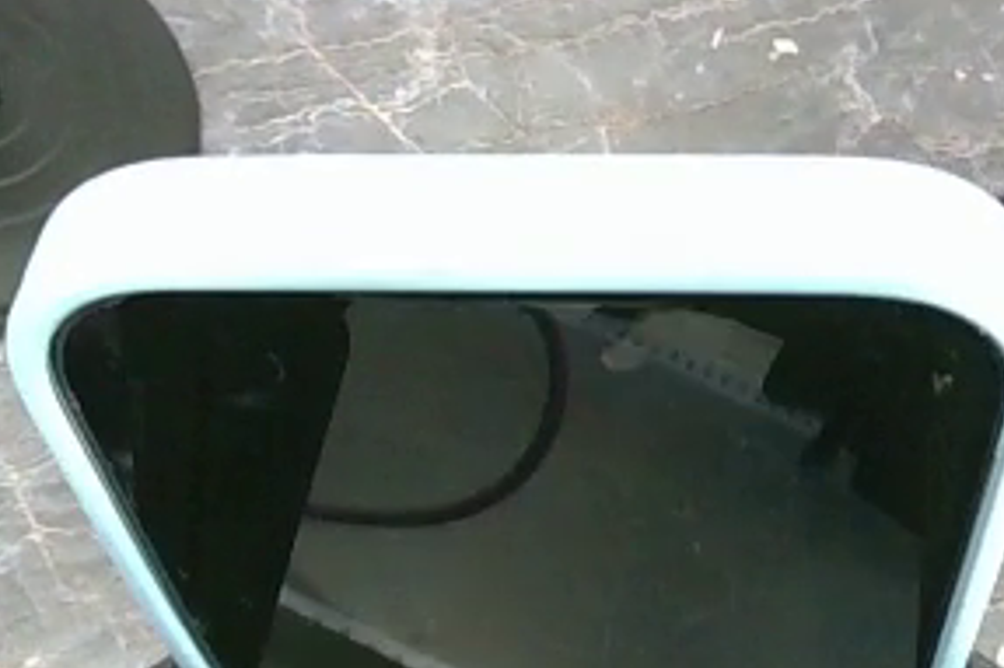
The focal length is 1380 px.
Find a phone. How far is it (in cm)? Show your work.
Location: (561, 652)
Endpoints: (120, 569), (991, 581)
Span in pixels = sqrt((991 - 120)^2 + (581 - 569)^2) = 871 px
Physical span: about 7.2 cm
Distance from the camera = focal length * physical span / span in pixels = 1380 * 7.2 / 871 = 11.4 cm
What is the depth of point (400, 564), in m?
0.116
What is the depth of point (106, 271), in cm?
9.0
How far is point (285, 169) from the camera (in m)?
0.092
